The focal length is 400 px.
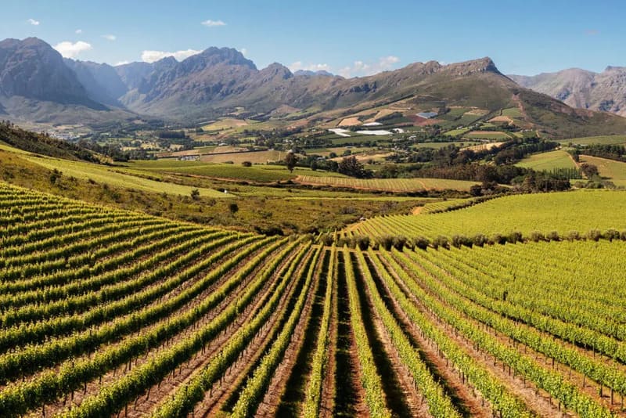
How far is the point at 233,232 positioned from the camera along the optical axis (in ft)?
203

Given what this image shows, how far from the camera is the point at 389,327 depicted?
31.6 meters

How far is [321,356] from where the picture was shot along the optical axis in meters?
25.2

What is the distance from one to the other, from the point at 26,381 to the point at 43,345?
3086 mm

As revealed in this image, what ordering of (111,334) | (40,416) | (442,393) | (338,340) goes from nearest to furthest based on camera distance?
(40,416), (442,393), (111,334), (338,340)

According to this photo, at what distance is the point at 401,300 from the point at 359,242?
3424 cm

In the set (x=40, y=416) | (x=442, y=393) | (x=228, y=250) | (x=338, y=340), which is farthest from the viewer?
(x=228, y=250)

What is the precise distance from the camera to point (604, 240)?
179 feet

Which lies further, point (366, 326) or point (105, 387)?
point (366, 326)

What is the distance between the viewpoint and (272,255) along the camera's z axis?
5556 cm

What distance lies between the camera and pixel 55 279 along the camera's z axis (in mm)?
31453

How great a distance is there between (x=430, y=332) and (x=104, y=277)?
87.3 feet

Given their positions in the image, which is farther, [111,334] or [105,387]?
[111,334]

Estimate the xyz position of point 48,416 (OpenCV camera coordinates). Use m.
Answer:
(-11.86, 9.27, 18.11)

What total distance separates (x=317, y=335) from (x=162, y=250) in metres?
21.5

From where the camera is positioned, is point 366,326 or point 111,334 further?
point 366,326

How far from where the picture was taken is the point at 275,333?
103ft

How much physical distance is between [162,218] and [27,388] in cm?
4102

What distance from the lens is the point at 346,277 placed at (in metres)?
51.5

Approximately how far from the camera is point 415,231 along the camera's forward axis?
3000 inches

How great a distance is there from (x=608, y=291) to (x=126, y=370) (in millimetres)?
37749

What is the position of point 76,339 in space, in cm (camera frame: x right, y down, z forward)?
(-1386, 763, 2367)

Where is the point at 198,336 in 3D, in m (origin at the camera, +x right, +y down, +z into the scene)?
(-7.54, 8.37, 26.61)
